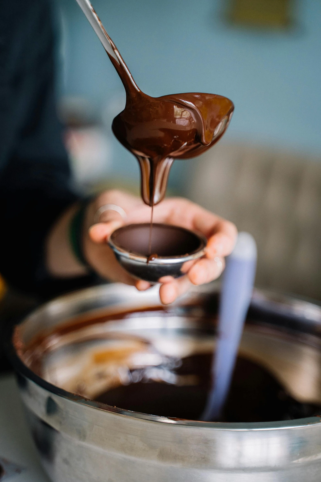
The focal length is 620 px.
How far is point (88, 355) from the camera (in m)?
0.522
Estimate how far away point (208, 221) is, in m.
0.515
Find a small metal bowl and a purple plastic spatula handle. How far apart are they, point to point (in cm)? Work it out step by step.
Small metal bowl: pixel (161, 245), depth ≈ 47.3 cm
Purple plastic spatula handle: pixel (231, 320), depth ≈ 53.5 cm
Gap across the image ≈ 8.9 cm
Depth gap = 53.5 - 47.3 = 6.2 cm
Straight-line distance = √(gap across the image² + depth gap²) = √(8.9² + 6.2²) = 10.8 cm
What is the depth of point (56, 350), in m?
0.504
